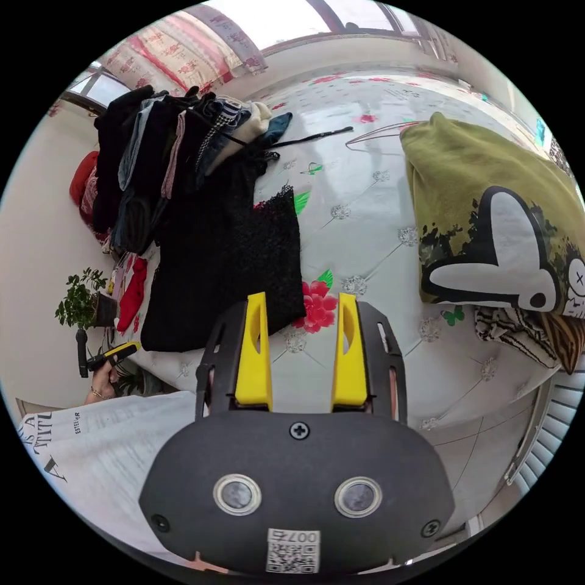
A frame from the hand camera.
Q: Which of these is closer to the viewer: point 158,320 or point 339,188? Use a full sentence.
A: Of point 158,320 and point 339,188, the one in front from the camera's view is point 339,188.
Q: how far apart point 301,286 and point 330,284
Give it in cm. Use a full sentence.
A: Measured point to point, point 301,286 and point 330,284 are 4.3 cm apart.
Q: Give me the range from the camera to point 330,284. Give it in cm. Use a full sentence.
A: The distance between the camera and point 330,284 comes out to 23.9 cm.
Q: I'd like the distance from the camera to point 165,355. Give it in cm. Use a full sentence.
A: The camera sees point 165,355 at a depth of 38.3 cm.
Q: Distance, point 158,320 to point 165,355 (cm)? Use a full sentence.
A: Taking depth into account, point 158,320 and point 165,355 are 10.0 cm apart.
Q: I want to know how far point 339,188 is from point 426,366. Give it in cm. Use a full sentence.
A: Going straight from point 339,188 to point 426,366 covers 31.3 cm.
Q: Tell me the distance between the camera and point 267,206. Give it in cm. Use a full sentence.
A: In camera coordinates, point 267,206 has a depth of 32.9 cm.
